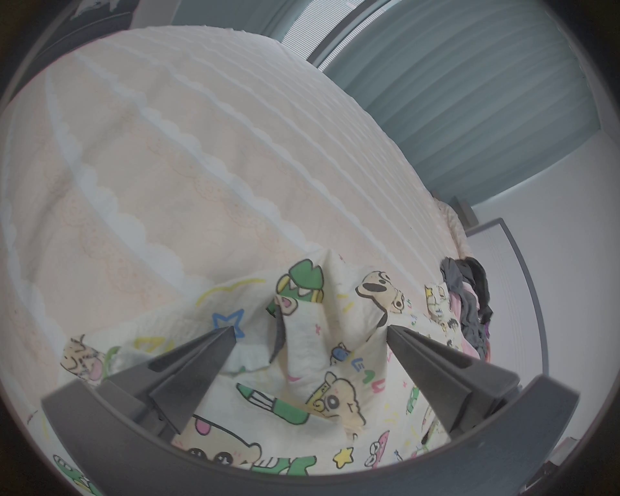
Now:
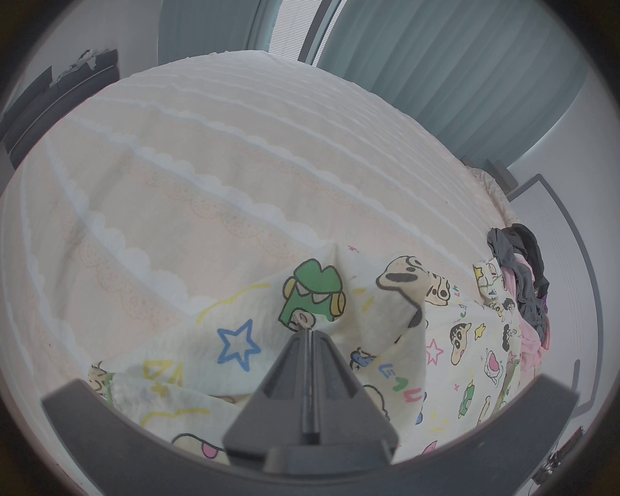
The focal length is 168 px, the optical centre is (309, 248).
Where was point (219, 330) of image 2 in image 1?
[214, 314]
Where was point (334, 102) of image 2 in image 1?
[333, 114]
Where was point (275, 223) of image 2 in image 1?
[272, 219]
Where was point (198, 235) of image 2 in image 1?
[199, 215]
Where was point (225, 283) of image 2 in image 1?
[223, 267]
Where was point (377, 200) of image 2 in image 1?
[356, 215]
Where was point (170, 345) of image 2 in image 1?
[162, 324]
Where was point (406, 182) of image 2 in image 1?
[380, 204]
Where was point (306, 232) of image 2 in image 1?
[297, 232]
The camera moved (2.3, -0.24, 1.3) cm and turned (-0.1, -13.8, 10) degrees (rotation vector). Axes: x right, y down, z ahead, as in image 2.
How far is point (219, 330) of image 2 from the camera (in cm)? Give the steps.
Match in image 1: (214, 314)
Lens distortion: too large to triangulate
Depth by eye ≈ 7.6 cm
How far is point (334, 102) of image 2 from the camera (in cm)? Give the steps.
Match in image 1: (333, 114)
Lens distortion: too large to triangulate
Depth by eye ≈ 31.3 cm
